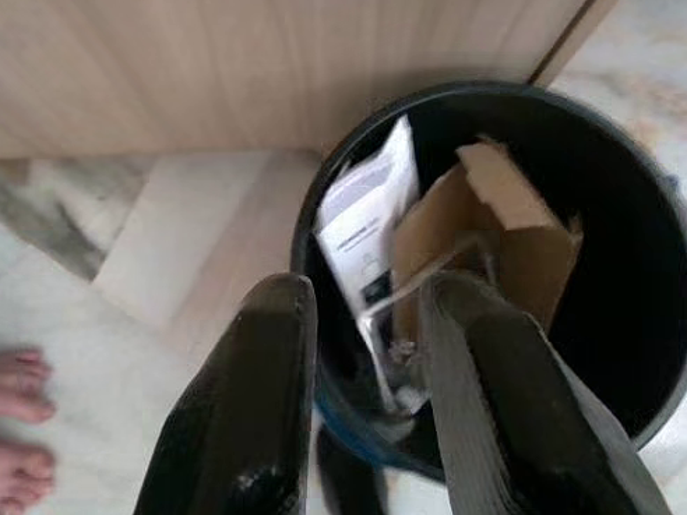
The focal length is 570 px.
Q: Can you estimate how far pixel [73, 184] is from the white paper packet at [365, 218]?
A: about 47.6 cm
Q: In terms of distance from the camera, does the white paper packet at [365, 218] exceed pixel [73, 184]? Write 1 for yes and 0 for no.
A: 0
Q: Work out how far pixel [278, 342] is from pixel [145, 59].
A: about 45.3 cm
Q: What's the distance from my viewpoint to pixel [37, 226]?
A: about 71.6 cm
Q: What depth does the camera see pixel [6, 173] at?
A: about 69.0 cm
